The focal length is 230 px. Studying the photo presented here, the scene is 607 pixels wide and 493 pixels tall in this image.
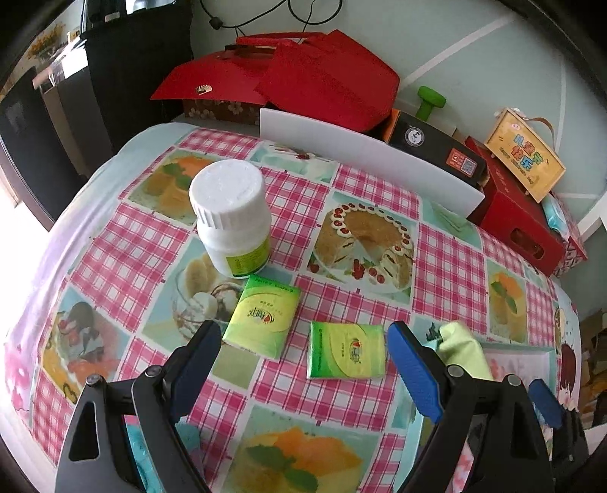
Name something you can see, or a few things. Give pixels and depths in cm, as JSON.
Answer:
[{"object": "green cloth", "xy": [463, 352], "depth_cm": 15.3}, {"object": "white board", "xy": [364, 162], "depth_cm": 33.8}, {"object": "white bottle", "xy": [231, 216], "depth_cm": 13.3}]

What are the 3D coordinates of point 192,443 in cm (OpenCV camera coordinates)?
(-8.6, 14.2, 12.4)

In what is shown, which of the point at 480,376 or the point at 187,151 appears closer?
the point at 480,376

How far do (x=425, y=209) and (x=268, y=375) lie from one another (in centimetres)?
28.5

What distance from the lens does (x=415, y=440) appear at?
0.132 meters

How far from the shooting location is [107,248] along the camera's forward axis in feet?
0.659

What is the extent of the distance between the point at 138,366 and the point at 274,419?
5.19 inches

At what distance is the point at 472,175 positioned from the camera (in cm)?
29.4

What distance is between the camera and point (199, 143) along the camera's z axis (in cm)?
30.0

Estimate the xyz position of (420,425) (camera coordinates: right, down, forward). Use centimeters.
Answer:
(9.5, 13.2, 13.5)

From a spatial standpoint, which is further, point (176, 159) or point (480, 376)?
point (176, 159)

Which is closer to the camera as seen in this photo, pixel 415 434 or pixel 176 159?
pixel 415 434

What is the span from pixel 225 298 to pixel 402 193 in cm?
26.2

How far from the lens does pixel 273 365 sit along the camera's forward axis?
0.592ft

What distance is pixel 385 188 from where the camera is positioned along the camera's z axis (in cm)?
29.4

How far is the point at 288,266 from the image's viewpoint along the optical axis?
22.8 cm

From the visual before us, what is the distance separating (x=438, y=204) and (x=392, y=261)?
14.9 centimetres

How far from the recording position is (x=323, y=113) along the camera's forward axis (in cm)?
30.8
